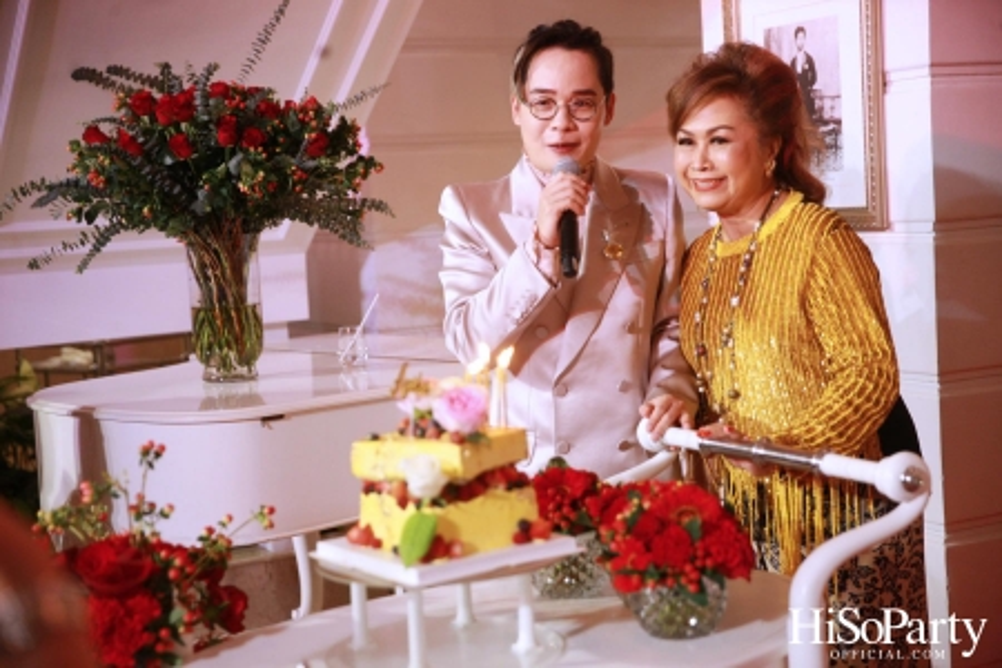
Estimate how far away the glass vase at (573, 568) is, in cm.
191.9
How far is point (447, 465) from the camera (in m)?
1.573
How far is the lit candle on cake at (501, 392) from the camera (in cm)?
166.0
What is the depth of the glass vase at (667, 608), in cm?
170.5
